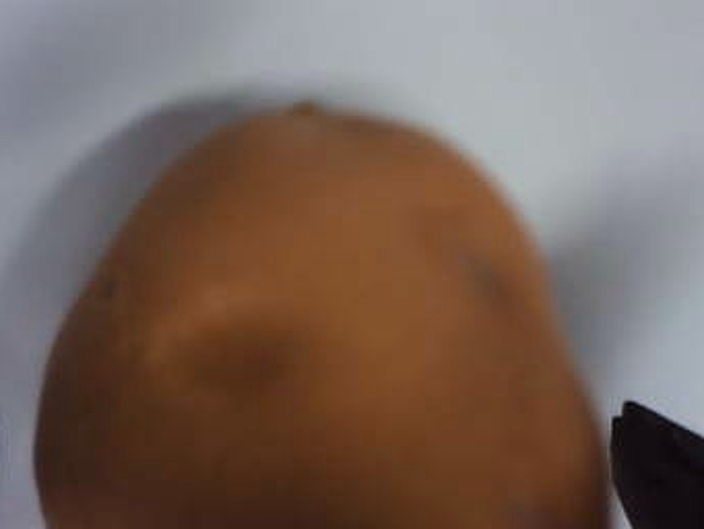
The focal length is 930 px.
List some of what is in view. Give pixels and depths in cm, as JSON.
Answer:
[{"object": "potato", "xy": [325, 437], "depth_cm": 11.1}]

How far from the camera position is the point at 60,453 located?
4.64 inches

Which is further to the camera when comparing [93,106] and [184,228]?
[93,106]

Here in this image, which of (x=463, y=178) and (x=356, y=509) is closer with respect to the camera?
(x=356, y=509)

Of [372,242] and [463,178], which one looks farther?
[463,178]

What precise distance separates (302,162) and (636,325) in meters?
0.074

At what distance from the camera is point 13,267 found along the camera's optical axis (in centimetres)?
16.0

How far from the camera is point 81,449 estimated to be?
0.389 feet

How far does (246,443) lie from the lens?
0.367 ft

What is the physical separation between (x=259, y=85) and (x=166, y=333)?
6.5 centimetres

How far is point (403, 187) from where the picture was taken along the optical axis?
5.48 inches

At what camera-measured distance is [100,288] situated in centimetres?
12.9

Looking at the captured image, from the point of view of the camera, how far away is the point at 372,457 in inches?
4.37

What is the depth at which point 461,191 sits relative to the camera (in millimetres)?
155

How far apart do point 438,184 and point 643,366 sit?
0.054 meters

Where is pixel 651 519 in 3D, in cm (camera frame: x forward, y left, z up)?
(10.0, -3.1, -2.6)

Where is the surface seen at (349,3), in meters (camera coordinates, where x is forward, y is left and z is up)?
(0.171, 0.000, 0.048)

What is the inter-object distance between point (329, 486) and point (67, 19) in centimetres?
10.1
